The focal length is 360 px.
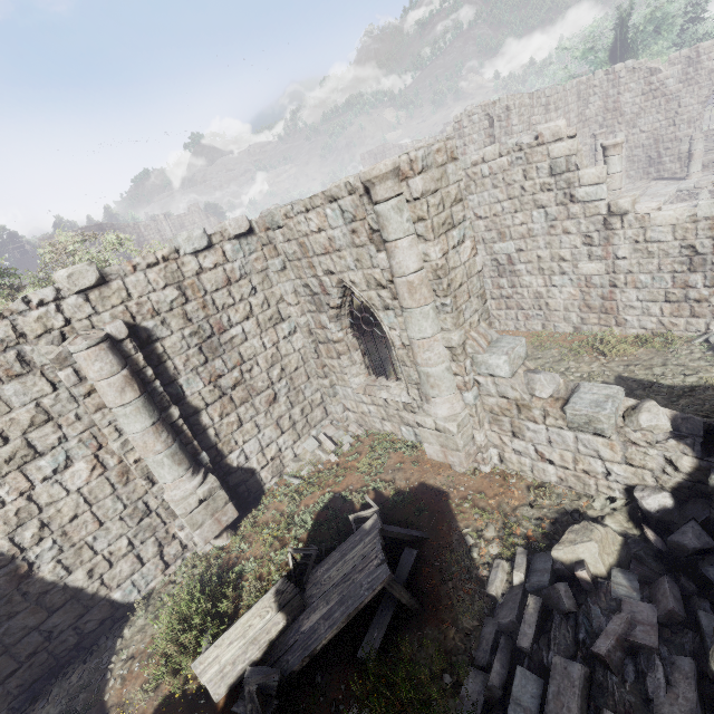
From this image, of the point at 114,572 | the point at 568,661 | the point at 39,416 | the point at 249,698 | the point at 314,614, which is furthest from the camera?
the point at 114,572

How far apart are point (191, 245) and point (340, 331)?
400 cm

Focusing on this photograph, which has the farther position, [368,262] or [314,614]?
[368,262]

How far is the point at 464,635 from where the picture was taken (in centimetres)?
533

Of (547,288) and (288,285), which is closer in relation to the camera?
(288,285)

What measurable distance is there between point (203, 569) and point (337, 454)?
4168 mm

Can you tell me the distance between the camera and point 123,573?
7.67 meters

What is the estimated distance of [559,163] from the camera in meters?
9.70

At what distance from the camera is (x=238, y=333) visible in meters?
8.94

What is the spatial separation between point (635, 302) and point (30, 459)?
578 inches

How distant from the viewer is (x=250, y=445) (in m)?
9.45

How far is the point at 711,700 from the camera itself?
11.7 ft

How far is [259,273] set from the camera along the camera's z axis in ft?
30.1

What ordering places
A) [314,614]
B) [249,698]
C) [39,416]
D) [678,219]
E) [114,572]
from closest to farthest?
[249,698]
[314,614]
[39,416]
[114,572]
[678,219]

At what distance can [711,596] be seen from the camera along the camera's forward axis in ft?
15.1

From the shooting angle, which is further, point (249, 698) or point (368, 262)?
point (368, 262)

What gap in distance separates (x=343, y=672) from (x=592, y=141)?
31.8 metres

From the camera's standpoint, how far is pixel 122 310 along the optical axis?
7.19 meters

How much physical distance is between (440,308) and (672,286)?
7486 mm

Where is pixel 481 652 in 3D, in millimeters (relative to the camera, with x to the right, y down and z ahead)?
(1756, 4165, 5039)

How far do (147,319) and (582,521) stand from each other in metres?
8.93

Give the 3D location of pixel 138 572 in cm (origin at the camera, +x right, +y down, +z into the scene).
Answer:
(-482, 477, 789)

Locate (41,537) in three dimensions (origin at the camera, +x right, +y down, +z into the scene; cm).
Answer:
(-588, 336, 666)
